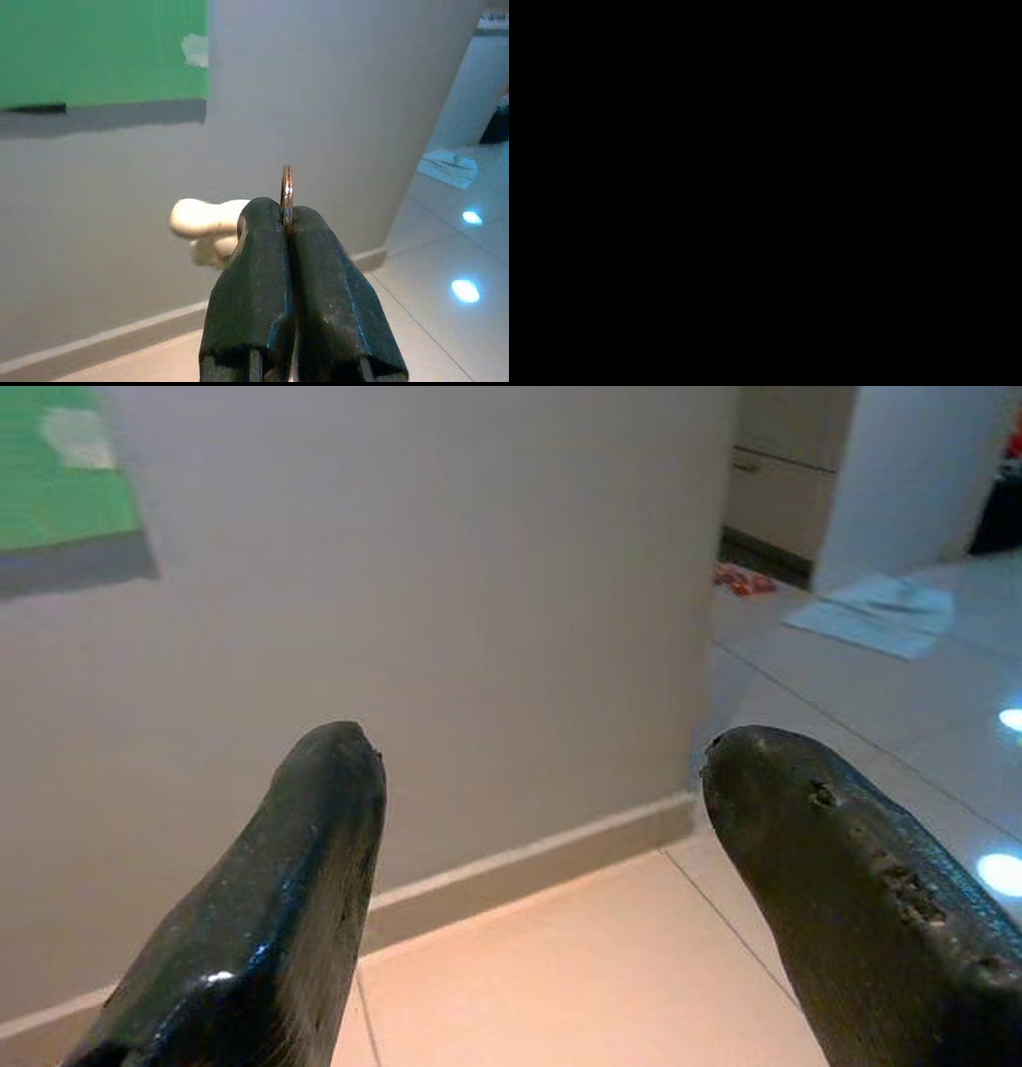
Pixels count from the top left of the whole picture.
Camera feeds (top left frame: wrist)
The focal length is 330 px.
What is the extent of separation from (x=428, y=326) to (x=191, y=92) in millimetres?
932

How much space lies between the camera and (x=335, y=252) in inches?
2.78

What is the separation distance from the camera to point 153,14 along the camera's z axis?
45.0 centimetres

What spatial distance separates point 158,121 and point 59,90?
0.483 ft

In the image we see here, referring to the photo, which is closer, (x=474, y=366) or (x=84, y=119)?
(x=84, y=119)

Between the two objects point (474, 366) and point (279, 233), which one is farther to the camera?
point (474, 366)

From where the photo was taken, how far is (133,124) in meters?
0.539

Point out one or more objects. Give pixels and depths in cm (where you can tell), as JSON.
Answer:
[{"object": "cream tag", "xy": [208, 223], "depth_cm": 11.0}, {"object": "thin copper-coloured key ring", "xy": [286, 187]}]

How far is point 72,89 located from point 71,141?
0.091m

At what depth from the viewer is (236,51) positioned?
53.7cm

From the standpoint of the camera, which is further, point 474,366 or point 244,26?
point 474,366

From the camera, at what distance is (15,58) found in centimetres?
41.9

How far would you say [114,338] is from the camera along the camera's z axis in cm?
80.1

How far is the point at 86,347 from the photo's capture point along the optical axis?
0.774 metres

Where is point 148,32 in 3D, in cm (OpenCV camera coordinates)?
(-15.7, -22.7, 46.0)

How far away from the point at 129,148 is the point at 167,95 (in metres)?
0.118

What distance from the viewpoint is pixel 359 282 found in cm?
6.4

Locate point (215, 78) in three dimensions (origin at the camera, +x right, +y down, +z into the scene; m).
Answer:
(-0.073, -0.191, 0.548)
